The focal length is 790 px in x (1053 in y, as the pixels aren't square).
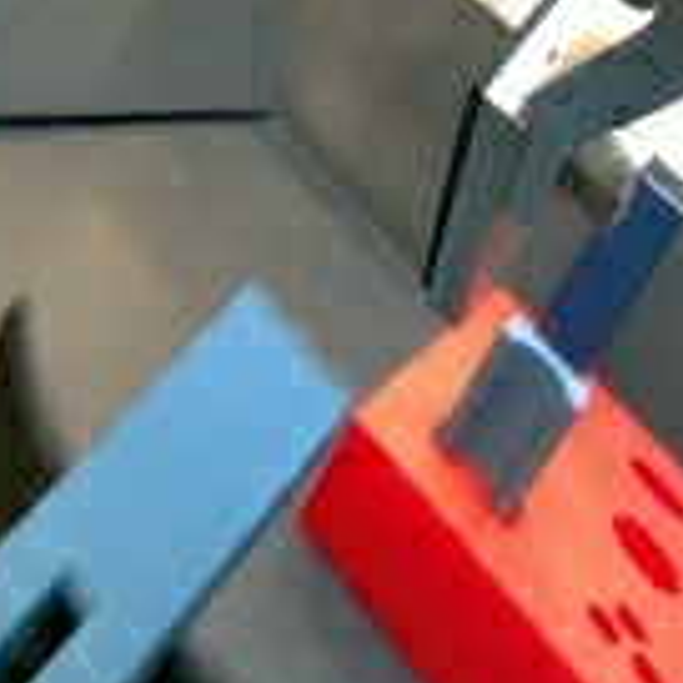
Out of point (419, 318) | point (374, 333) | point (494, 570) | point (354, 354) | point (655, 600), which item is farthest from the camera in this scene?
point (419, 318)

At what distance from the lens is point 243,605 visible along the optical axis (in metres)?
0.305

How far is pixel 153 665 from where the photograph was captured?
18.5cm

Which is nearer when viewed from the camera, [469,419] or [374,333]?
[469,419]

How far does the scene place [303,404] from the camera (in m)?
0.210

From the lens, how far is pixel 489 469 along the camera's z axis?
353 millimetres

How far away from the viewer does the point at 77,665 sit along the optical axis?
0.177 m

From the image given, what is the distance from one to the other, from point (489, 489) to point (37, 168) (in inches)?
10.11

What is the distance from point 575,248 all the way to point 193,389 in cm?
42.6

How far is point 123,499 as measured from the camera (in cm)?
19.3

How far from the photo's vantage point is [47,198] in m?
0.388

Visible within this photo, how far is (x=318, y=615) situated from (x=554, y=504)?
0.123m

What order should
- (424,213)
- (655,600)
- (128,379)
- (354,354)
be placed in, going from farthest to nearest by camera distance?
(424,213)
(354,354)
(655,600)
(128,379)

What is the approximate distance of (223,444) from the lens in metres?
0.202

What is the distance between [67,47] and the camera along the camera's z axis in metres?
0.442

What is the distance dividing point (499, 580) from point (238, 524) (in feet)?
0.503

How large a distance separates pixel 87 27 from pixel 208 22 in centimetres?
12.8

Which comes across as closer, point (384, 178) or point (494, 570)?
point (494, 570)

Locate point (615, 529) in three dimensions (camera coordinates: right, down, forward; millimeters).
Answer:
(134, 69, 420)

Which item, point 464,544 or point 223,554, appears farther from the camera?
point 464,544

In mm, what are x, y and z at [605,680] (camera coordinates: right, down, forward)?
(96, 93, 318)

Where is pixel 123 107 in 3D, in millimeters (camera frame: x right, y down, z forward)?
(-139, -112, 481)

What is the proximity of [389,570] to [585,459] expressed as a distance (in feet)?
0.478
